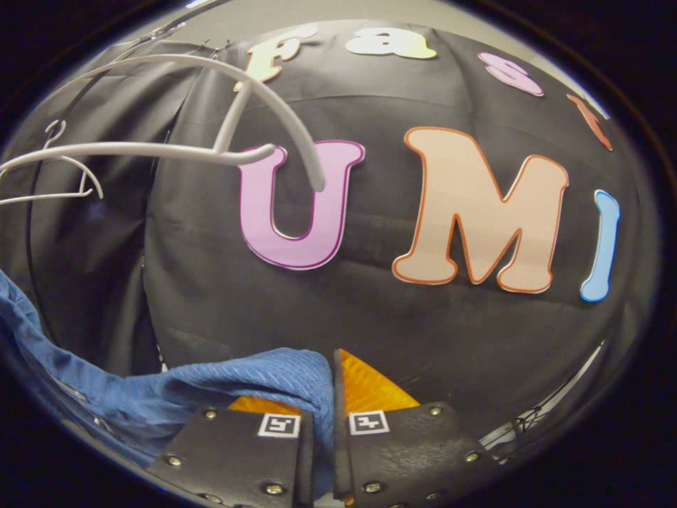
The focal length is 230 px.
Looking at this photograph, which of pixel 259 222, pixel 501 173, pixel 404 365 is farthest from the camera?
pixel 259 222

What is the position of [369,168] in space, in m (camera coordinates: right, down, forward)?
(0.055, -0.166, 0.359)

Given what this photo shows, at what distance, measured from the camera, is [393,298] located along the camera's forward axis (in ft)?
1.234

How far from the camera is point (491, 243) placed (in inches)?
11.96

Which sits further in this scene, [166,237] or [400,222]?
[166,237]

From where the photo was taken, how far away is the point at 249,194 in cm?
44.6

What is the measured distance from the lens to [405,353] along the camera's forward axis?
1.238 feet

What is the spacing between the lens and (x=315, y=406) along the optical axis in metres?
0.076

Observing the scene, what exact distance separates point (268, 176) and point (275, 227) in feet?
0.414

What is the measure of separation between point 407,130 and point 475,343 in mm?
450

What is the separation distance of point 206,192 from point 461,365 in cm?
72.5

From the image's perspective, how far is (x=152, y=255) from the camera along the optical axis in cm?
49.7

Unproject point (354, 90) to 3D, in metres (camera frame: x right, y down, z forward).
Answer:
(0.042, -0.379, 0.346)

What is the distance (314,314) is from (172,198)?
0.528 meters

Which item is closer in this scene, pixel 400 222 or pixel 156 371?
pixel 400 222

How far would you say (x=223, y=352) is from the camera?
1.520 feet

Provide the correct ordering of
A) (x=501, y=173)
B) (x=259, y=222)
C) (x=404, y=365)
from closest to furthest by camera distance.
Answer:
(x=501, y=173) < (x=404, y=365) < (x=259, y=222)

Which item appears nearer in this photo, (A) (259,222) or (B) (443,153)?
(B) (443,153)

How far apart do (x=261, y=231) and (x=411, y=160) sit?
1.071 feet

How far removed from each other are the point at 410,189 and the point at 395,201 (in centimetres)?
3.4

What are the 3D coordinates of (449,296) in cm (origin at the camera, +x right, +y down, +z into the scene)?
(19.1, 8.0, 34.6)

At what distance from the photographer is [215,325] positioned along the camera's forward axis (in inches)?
18.44

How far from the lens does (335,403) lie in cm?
7.8
